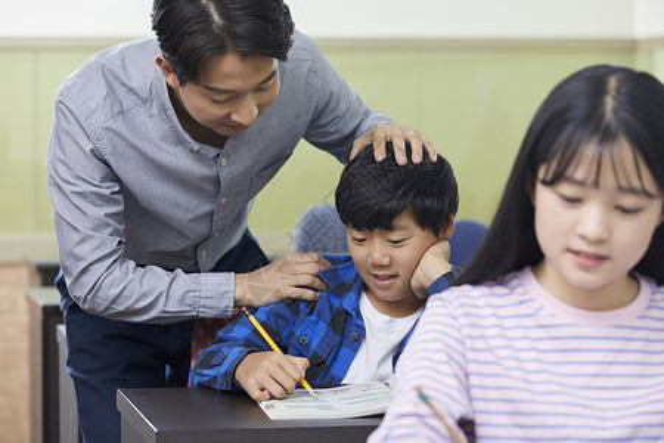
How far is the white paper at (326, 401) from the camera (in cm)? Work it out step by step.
Edges: (258, 405), (393, 394)
Real span ≈ 17.1 cm
Span in the image = √((393 − 258)² + (405 − 394)²) = 135 px
Focal length ≈ 1690 px
Depth = focal length × real span ÷ span in the image = 1690 × 17.1 ÷ 135 = 214.1 cm
